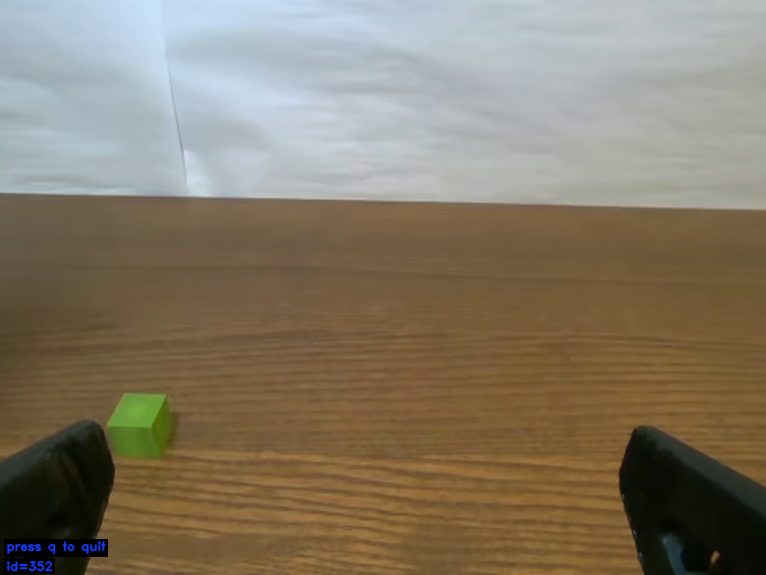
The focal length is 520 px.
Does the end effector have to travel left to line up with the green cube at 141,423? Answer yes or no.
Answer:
yes
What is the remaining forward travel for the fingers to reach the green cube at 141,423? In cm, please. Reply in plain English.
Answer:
Approximately 15.5 cm.
